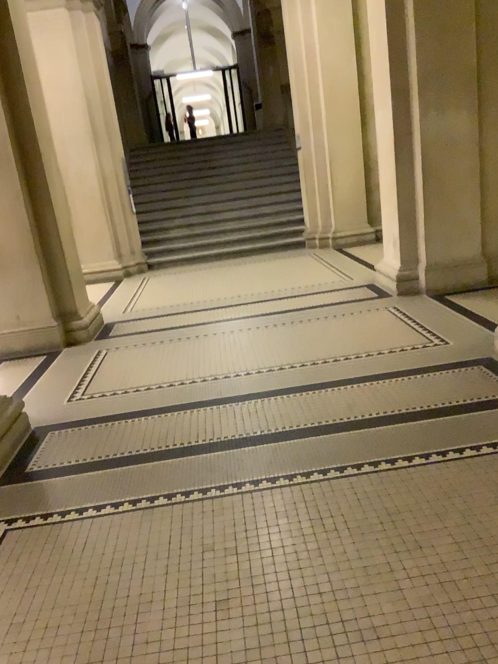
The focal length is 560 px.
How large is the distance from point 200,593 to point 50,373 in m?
2.91

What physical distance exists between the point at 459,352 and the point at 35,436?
2800 millimetres

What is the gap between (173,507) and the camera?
2477 mm

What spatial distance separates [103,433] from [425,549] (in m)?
1.98

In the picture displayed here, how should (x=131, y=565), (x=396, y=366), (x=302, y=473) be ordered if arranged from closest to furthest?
(x=131, y=565) < (x=302, y=473) < (x=396, y=366)

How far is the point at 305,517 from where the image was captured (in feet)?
7.45

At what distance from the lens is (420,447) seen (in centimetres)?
268

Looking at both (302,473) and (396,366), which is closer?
(302,473)

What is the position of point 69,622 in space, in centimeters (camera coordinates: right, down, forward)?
(-60, 97, 187)

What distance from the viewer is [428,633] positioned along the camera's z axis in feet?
5.40

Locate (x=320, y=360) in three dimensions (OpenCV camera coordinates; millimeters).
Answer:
(516, 207, 4015)

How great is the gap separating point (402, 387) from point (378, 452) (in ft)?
2.55

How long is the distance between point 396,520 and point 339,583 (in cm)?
41

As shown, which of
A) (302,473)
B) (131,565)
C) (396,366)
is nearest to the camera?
(131,565)

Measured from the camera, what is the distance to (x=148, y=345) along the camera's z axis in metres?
4.91

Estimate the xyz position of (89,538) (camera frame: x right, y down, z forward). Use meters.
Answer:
(-0.66, 0.86, 2.33)

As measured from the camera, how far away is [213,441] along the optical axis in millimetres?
3020

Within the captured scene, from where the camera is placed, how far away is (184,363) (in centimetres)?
434

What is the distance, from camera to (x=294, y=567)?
6.58 feet

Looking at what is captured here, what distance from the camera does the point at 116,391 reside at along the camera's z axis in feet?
12.8

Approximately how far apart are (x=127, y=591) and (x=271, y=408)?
1.53 meters
